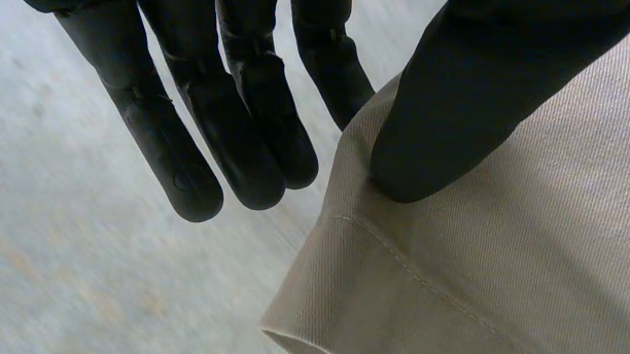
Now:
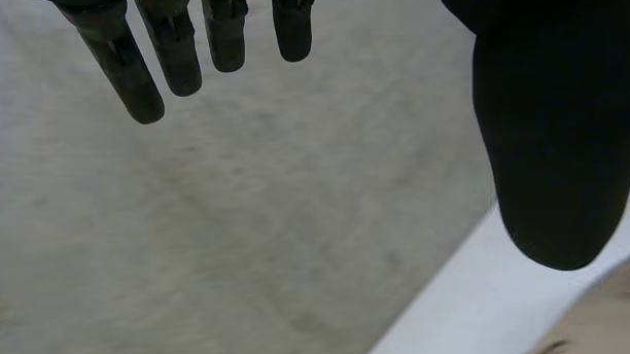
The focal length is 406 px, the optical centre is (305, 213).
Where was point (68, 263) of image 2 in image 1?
[196, 267]
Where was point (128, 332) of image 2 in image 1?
[245, 320]
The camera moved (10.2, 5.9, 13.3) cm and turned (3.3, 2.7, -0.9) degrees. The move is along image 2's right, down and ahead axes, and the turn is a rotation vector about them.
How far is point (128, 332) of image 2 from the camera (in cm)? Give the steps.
Same point in image 1: (245, 320)
Lens distortion: small
With the camera's turn undone = (245, 320) rotated by (-3.3, -2.7, 0.9) degrees = (222, 345)
Disparity in x = 222 - 128 = 94 px
Pixels from centre = 222 - 305 = -83 px
Depth = (focal length * move right - pixels from centre * move ahead) / disparity = (406 * 10.2 - (-83) * 13.3) / 94 = (4141.2 - (-1103.9)) / 94 = 5245.1 / 94 = 55.8 cm
